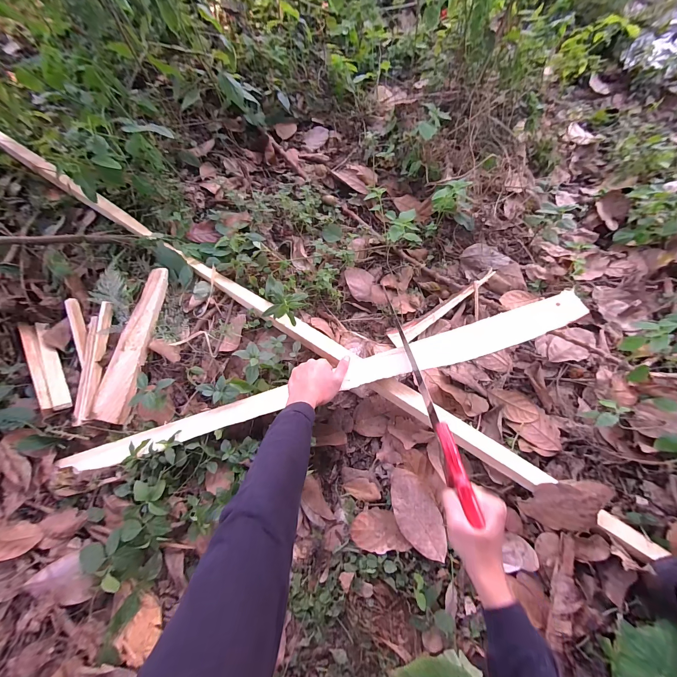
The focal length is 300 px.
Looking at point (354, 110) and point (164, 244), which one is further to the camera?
point (354, 110)

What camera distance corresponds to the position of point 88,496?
1.848 feet

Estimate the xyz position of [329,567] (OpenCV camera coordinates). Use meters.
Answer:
(-0.017, 0.412, 0.546)

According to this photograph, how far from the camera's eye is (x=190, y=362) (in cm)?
67.8

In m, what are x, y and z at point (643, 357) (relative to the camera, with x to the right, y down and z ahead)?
(0.661, 0.041, 0.657)

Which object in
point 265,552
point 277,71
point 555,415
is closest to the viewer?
point 265,552

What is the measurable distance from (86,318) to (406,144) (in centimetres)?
92.6

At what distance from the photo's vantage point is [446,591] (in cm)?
51.1

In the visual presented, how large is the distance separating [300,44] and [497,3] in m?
0.666

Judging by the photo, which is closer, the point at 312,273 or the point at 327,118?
the point at 312,273

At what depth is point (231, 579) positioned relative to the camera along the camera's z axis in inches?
9.52

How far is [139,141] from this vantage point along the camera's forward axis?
73.2 cm

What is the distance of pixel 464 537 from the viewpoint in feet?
1.238

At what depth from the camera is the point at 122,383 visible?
633 mm

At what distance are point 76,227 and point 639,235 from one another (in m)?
1.428

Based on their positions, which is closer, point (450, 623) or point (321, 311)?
point (450, 623)

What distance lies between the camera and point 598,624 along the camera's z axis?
18.11 inches

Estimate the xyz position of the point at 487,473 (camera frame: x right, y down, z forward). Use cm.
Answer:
(28.4, 25.7, 57.8)

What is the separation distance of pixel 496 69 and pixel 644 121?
2.101 feet

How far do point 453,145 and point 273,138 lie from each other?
0.555 m

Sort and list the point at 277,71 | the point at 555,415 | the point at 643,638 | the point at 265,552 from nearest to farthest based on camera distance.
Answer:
the point at 265,552
the point at 643,638
the point at 555,415
the point at 277,71

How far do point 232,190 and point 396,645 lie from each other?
3.381 ft

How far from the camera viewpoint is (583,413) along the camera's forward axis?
636mm
